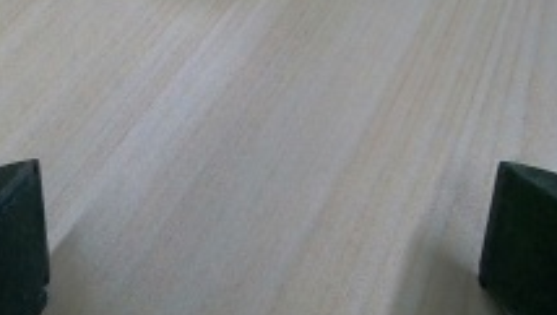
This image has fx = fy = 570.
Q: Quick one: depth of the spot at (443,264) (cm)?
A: Its depth is about 10.9 cm.
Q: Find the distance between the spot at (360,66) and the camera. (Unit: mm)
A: It's about 129 mm away.
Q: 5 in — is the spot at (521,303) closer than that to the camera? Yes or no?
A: yes
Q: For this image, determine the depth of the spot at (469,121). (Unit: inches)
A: Somewhere near 4.9 in.
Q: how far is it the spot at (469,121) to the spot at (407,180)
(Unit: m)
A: Approximately 0.021 m.
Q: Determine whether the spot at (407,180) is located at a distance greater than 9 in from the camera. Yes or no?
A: no
